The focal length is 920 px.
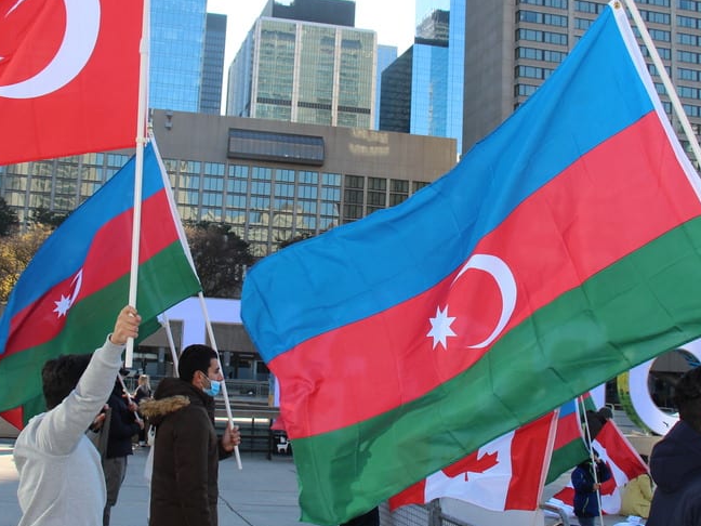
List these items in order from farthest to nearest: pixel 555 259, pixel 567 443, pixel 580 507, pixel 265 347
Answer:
pixel 580 507
pixel 567 443
pixel 265 347
pixel 555 259

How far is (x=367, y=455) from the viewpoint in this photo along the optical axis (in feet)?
15.7

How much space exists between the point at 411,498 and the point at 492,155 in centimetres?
265

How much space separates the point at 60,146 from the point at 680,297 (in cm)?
368

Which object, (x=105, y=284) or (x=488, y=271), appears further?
(x=105, y=284)

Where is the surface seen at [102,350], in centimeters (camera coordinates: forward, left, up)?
(366, 100, -35)

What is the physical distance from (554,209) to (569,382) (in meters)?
0.92

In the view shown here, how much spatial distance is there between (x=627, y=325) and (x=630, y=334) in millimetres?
49

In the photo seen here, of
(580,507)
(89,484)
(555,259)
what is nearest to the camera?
(89,484)

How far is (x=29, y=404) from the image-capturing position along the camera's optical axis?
741cm

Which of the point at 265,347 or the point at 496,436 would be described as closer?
the point at 496,436

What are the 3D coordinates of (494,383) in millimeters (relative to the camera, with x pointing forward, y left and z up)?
(4443, -686, -573)

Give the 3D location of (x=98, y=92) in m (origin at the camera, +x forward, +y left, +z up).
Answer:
(5.77, 1.61, 1.09)

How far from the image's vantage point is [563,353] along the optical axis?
4.31 metres

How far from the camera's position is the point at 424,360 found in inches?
192

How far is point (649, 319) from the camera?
4.14 m

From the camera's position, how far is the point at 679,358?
80.5m

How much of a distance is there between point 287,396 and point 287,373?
142 millimetres

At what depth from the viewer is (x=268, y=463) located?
1788cm

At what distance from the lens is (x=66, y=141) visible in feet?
18.5

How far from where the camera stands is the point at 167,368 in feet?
192

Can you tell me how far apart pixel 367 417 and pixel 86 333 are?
11.7 ft

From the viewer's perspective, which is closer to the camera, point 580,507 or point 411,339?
point 411,339
